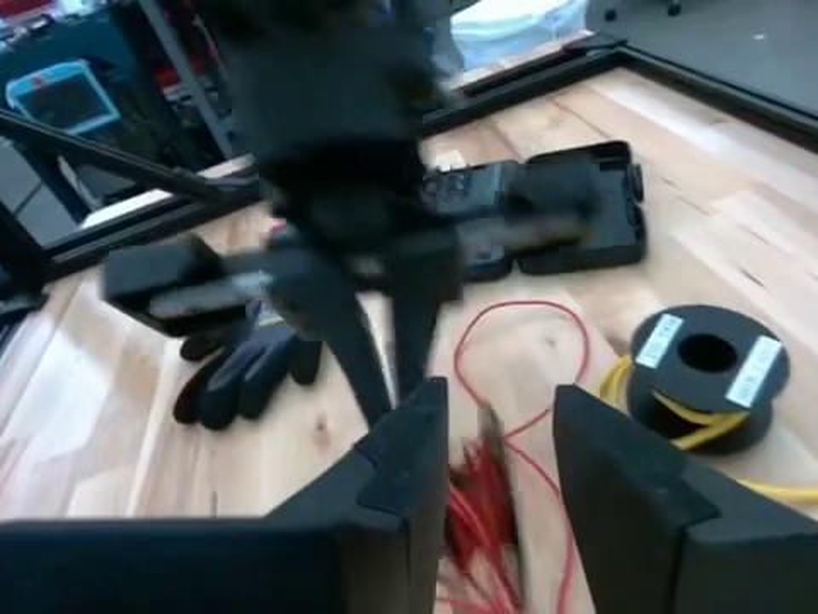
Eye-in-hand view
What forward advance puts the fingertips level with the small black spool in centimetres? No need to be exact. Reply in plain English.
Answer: Still 14 cm.
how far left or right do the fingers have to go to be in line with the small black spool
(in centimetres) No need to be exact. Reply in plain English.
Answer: Looks like 11 cm right.
